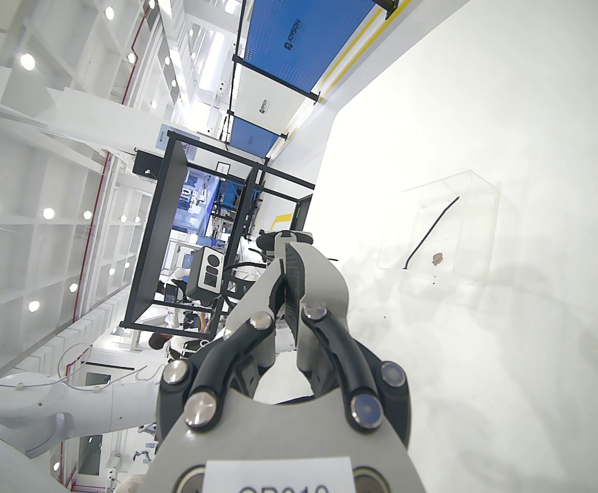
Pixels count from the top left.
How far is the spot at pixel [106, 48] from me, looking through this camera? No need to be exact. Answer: About 3.1 meters.
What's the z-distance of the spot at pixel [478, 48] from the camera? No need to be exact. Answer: About 0.2 meters.
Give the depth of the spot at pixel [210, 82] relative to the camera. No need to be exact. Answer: About 4.6 meters.
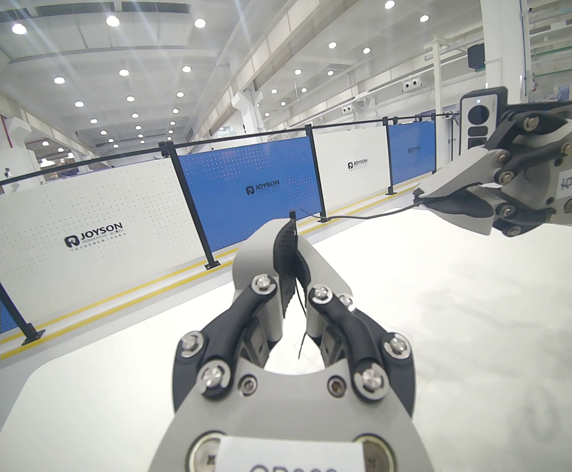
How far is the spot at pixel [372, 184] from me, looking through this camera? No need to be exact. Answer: About 3.1 meters.
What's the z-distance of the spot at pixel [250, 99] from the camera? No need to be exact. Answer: About 4.9 meters.
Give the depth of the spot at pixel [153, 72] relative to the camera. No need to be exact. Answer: About 4.0 meters.
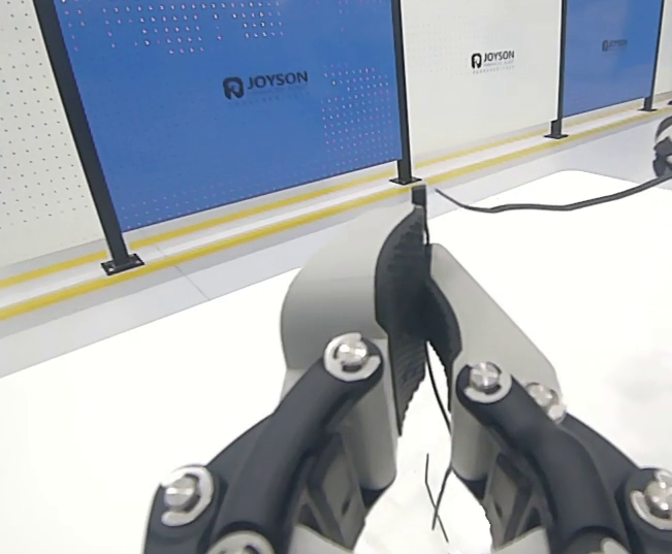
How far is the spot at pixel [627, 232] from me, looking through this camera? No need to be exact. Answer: About 0.5 meters.
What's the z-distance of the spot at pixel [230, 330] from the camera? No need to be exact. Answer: About 0.5 meters.
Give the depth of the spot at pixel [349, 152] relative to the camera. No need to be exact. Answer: About 2.5 meters.
